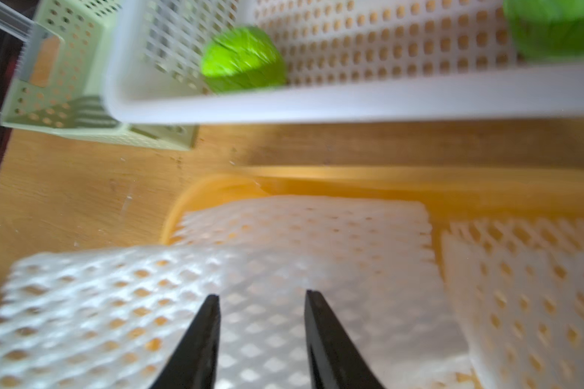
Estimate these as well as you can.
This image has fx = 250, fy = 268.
(1) Tell me whether the white basket seen at (395,45) is left or right of the end effector.
Solution: right
(2) Using the camera on my hand, how far up or down is the white basket seen at (395,45) from where I point, in centimetres?
Solution: up 7.8
(3) How far do I need to slide sideways to line up with the green basket seen at (53,101), in centimetres?
Solution: left 31.2
